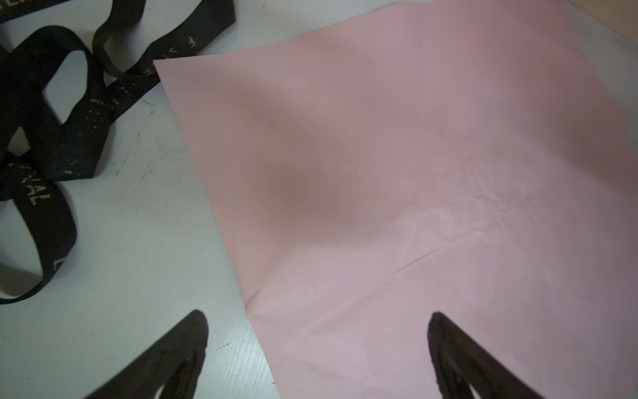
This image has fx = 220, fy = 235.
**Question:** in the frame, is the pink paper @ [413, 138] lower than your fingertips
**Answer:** no

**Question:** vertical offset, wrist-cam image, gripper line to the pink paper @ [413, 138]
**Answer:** up: 3.3 centimeters

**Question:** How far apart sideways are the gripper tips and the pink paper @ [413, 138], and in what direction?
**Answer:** right: 11.2 centimeters

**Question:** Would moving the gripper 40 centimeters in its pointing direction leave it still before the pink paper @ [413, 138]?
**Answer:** no

